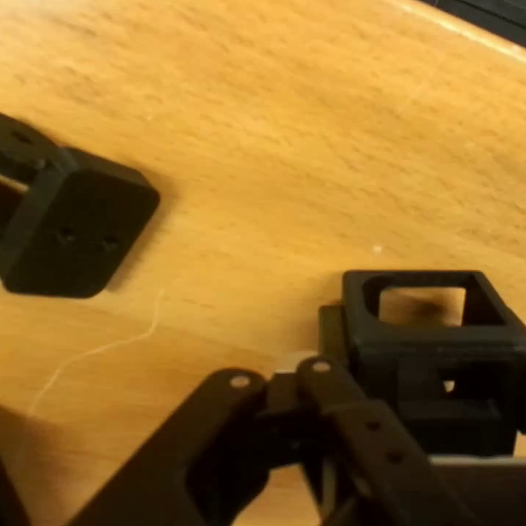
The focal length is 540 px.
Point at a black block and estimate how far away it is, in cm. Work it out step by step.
Location: (91, 199)
Opposite edges: (30, 293), (115, 163)
Span in the image = √((115 − 30)² + (293 − 163)²) = 155 px
Actual span ≈ 4.1 cm
Distance = focal length × actual span ÷ span in the image = 540 × 4.1 ÷ 155 = 14.3 cm
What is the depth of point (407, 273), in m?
0.167
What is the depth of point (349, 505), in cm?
8.7
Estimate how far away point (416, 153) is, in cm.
16.0
